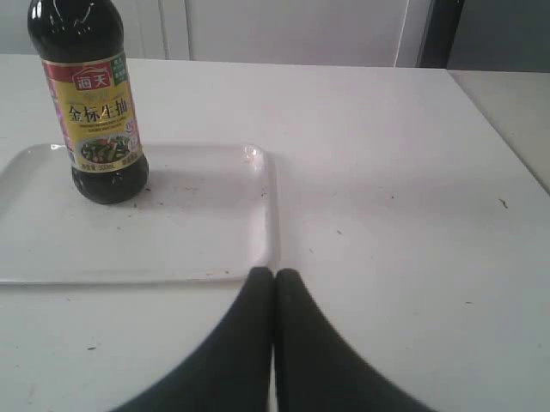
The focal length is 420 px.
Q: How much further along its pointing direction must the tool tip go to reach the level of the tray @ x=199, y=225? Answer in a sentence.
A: The forward offset of the tray @ x=199, y=225 from the gripper's fingertips along the tool axis is 9.4 in.
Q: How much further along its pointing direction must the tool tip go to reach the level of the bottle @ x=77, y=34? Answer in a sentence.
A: The forward offset of the bottle @ x=77, y=34 from the gripper's fingertips along the tool axis is 8.7 in.
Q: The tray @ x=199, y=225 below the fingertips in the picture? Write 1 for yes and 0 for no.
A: 0.
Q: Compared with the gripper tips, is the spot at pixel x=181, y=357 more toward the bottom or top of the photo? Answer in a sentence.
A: The spot at pixel x=181, y=357 is closer to the bottom edge than the gripper tips.
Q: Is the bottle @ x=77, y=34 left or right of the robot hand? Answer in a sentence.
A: With respect to the fingers, the bottle @ x=77, y=34 is located on the left.
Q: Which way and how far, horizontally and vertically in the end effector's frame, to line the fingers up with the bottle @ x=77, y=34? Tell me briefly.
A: Go 5.3 in to the left and 2.7 in up.
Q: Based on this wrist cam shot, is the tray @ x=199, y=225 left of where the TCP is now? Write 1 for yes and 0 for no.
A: 1
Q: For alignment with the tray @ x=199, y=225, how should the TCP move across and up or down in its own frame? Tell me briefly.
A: You'd move 2.4 in to the left and 3.5 in down.
